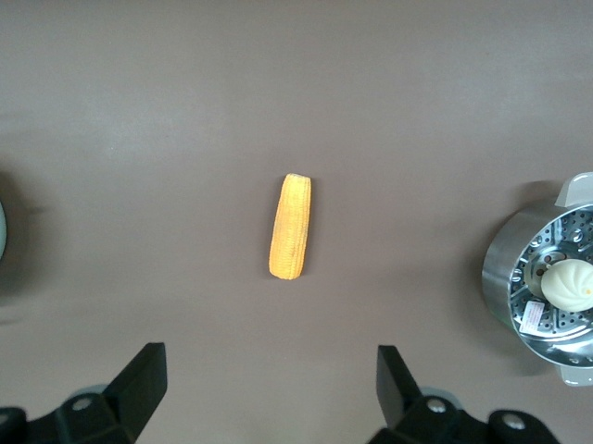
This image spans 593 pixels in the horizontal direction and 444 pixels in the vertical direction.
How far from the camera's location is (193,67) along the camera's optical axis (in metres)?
0.505

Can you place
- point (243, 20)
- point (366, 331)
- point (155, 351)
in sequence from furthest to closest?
point (366, 331) > point (243, 20) > point (155, 351)

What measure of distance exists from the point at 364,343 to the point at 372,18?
484 mm

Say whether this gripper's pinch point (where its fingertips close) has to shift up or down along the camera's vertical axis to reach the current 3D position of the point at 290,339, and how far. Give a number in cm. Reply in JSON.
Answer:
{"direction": "down", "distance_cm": 12.9}

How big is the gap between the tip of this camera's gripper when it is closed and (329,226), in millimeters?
392

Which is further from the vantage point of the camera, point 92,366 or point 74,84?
point 92,366

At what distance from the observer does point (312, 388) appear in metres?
0.593

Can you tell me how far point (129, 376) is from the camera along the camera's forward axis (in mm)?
121

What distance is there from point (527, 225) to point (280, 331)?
0.391 metres

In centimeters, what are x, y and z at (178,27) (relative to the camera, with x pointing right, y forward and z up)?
(-16.8, 49.5, 27.4)

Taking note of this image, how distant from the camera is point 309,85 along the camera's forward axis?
0.507 m

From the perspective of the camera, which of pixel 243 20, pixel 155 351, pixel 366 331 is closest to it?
pixel 155 351

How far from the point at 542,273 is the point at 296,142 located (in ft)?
1.253

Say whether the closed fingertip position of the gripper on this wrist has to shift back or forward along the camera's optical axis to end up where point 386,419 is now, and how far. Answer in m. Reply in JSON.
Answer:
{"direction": "back", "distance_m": 0.031}

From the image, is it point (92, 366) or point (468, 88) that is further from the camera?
point (92, 366)

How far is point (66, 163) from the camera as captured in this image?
0.535 m

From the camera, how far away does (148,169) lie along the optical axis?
533 mm

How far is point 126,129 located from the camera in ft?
1.716

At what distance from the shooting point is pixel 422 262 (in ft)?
1.812

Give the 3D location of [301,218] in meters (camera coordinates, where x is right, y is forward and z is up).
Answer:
(0.004, 0.509, 0.007)

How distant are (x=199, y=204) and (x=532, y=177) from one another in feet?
1.628

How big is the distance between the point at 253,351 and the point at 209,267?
0.509ft

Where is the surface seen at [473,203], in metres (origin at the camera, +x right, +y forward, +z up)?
(0.262, 0.533, 0.031)

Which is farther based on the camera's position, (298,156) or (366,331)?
(366,331)

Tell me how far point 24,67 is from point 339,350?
0.633m

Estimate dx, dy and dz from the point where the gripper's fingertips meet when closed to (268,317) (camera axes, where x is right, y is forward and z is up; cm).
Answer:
(-3.8, 41.0, -9.1)

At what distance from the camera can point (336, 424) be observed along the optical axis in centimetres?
60.2
